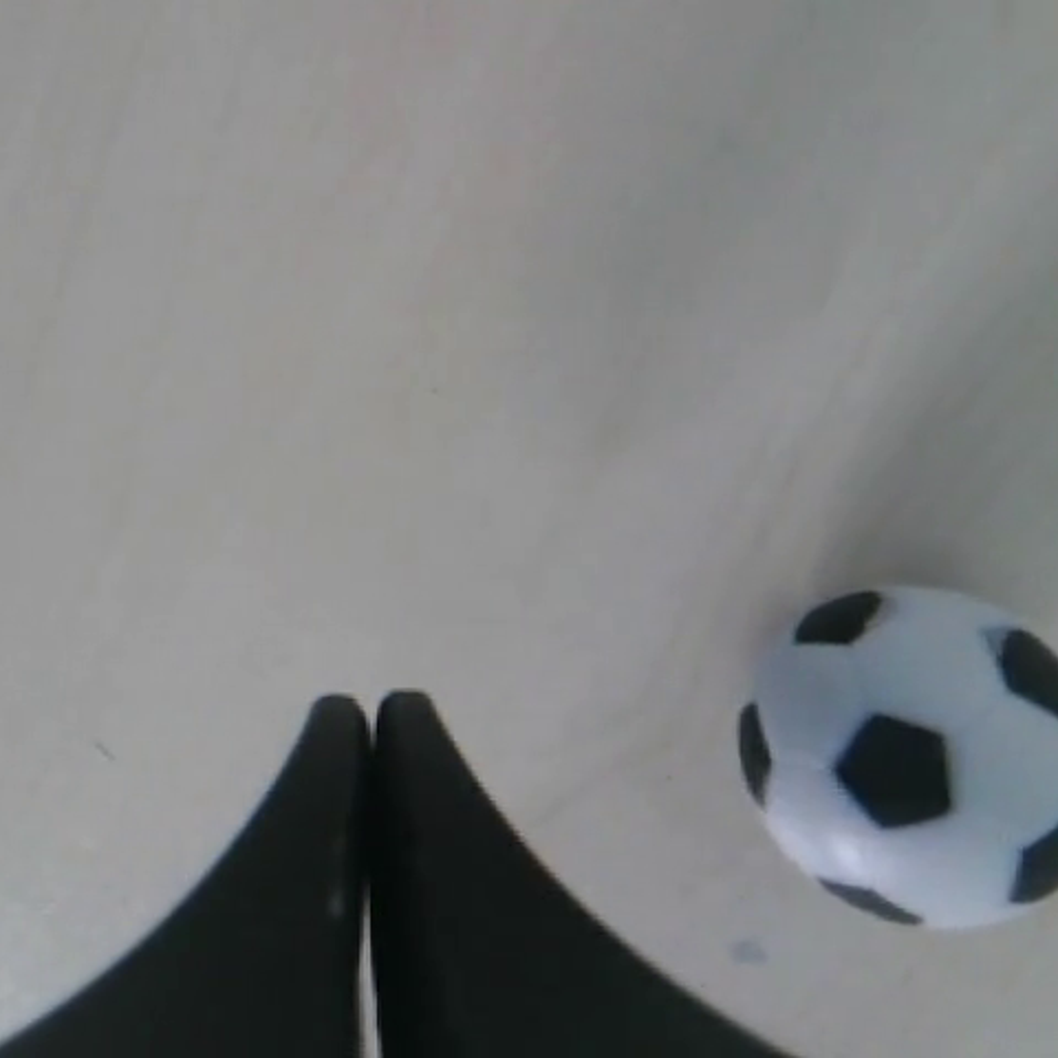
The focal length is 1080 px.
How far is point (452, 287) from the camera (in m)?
0.128
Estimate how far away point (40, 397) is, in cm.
14.0
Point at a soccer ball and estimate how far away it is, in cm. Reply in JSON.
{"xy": [922, 759], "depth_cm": 10.3}
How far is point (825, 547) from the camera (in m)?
0.131
